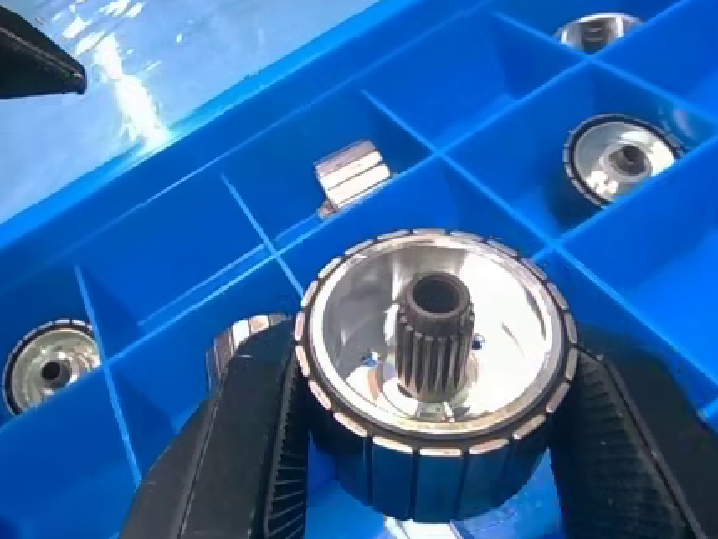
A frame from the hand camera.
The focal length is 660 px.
object width the roller	0.03 meters.
the roller distance to camera	0.08 meters.
